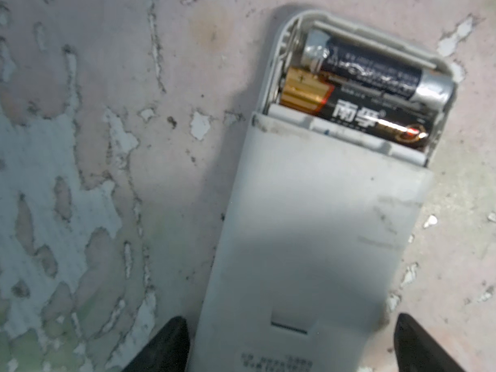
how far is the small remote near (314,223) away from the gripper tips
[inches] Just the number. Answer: 1.6
